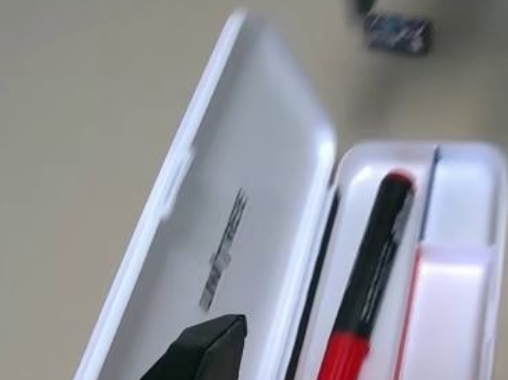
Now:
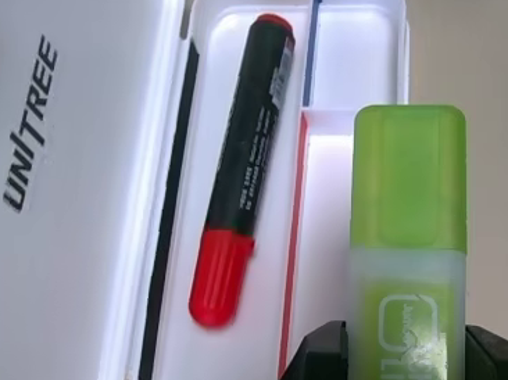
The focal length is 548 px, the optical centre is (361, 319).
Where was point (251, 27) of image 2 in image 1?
[382, 181]
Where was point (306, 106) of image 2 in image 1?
[421, 240]
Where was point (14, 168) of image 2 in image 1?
[209, 280]
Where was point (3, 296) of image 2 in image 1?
hidden
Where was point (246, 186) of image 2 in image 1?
[367, 303]
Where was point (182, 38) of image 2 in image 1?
[329, 188]
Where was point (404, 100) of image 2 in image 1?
[501, 236]
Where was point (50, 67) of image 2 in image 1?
[242, 208]
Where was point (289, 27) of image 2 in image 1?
[412, 180]
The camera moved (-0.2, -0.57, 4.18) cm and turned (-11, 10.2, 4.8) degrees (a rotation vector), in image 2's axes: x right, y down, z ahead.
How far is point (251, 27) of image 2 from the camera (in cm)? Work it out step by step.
Match in image 1: (382, 181)
Lens distortion: small
Corrected for the turn = (382, 181) rotated by (11, -10.2, -4.8) degrees = (264, 62)
Shift in y = 62 - 27 = 35 px
Pixels from centre = 62 - 319 = -257 px
Depth = (focal length * move down - pixels from centre * move ahead) / shift = (548 * (-0.57) - (-257) * 4.18) / 35 = (-312.36 - (-1074.26)) / 35 = 761.9 / 35 = 21.8 cm
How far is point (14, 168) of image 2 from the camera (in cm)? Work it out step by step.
Match in image 1: (209, 280)
Lens distortion: small
Corrected for the turn = (209, 280) rotated by (11, -10.2, -4.8) degrees = (82, 183)
Shift in x = 82 - 14 = 68 px
Pixels from centre = 82 - 361 = -279 px
Depth = (focal length * move right - pixels from centre * move ahead) / shift = (548 * (-0.2) - (-279) * 4.18) / 68 = (-109.6 - (-1166.22)) / 68 = 1056.62 / 68 = 15.5 cm
